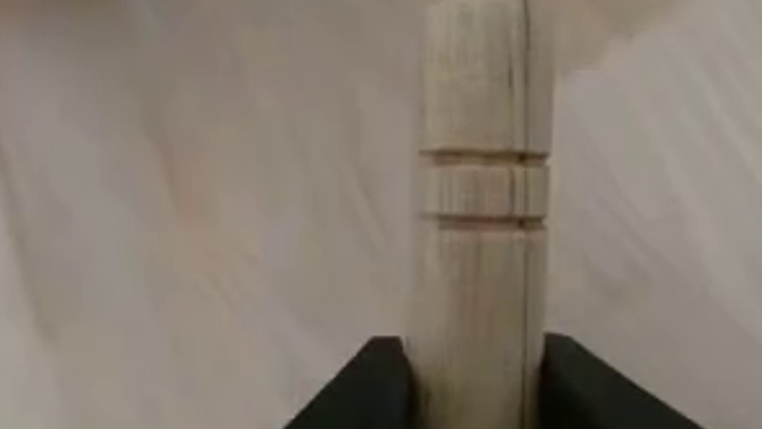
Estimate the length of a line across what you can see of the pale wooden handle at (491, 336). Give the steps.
True span ~ 1.6 cm
Endpoints: (406, 333), (540, 339)
Span in the image = sqrt((540 - 406)**2 + (339 - 333)**2) = 134 px
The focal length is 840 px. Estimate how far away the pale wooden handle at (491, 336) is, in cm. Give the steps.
Distance from the camera = focal length * true span / span in the image = 840 * 1.6 / 134 = 10.0 cm
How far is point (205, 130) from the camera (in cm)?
21.8
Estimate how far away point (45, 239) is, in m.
0.231
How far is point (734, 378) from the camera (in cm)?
15.0
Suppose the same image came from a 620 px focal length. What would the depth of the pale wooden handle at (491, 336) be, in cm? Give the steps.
Distance from the camera = focal length * true span / span in the image = 620 * 1.6 / 134 = 7.4 cm
